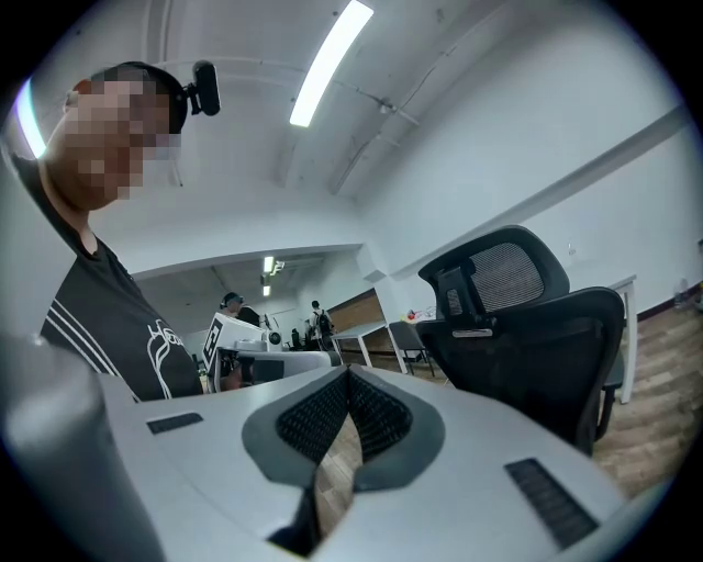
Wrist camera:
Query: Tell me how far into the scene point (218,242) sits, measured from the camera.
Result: 1.621 m
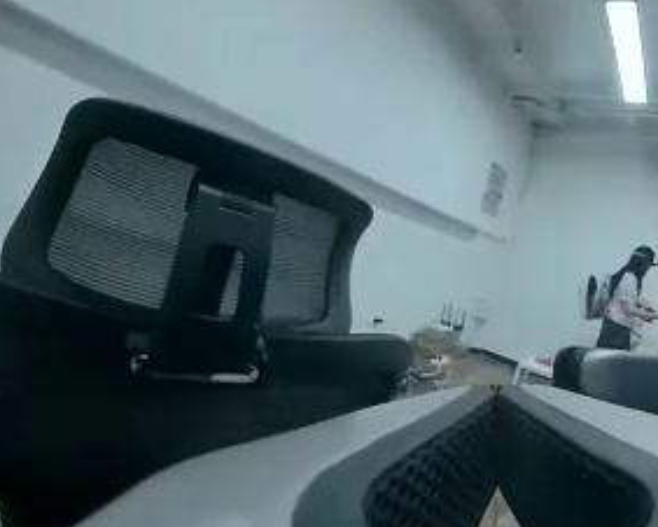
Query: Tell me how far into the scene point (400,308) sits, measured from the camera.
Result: 3.047 m
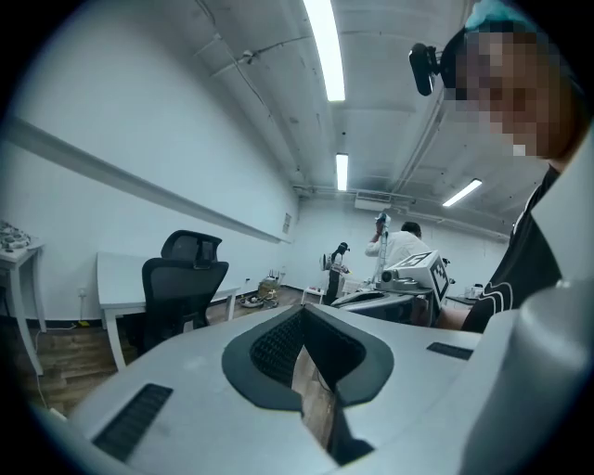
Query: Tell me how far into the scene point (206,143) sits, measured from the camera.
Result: 1.339 m
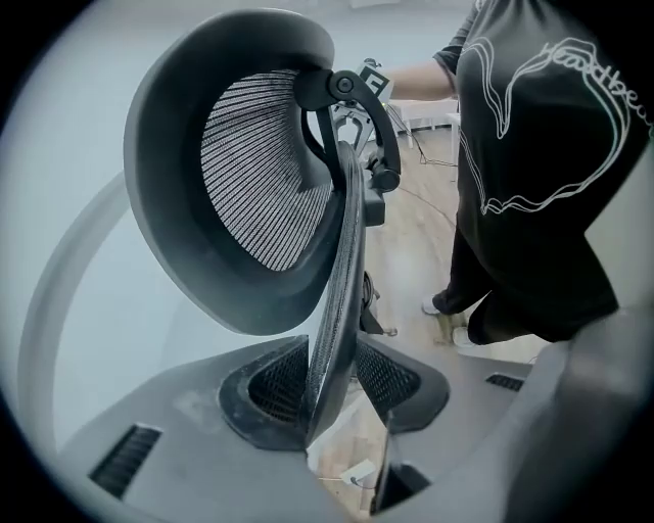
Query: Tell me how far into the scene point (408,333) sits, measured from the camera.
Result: 0.863 m
